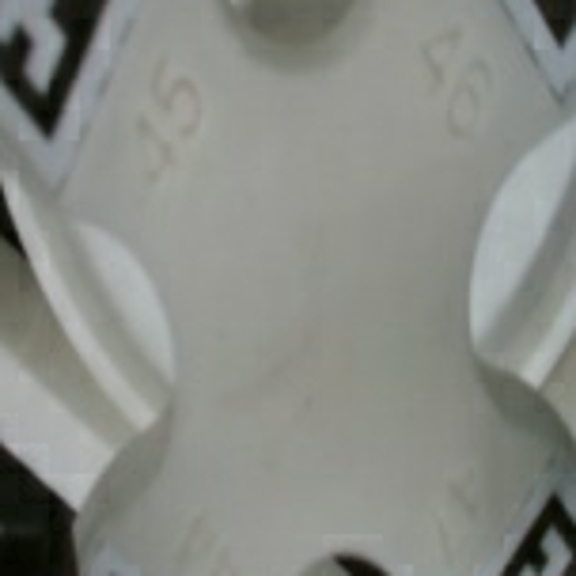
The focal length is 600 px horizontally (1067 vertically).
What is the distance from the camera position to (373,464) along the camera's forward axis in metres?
0.09

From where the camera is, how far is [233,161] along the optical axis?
0.08 m

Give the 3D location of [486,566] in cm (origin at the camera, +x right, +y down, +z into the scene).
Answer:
(3.1, 2.4, 9.2)

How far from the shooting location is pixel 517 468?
8.8 centimetres

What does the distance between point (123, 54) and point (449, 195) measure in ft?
0.14

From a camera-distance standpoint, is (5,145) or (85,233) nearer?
(5,145)

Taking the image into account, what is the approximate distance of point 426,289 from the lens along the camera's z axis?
81mm

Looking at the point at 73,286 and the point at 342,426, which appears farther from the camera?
the point at 73,286

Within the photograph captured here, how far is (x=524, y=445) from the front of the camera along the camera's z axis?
87mm

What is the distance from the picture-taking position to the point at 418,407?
86mm

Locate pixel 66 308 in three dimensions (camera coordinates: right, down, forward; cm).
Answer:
(-7.4, 0.4, 20.2)

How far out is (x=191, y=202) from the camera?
0.08 metres

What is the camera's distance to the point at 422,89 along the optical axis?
0.07 metres

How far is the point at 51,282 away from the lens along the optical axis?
0.20 m

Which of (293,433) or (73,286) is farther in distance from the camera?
(73,286)

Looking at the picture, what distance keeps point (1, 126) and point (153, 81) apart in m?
0.02

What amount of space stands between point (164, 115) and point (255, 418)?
28 millimetres

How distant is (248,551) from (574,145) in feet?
0.48

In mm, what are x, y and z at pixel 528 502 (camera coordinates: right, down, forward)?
(36, 18, 89)
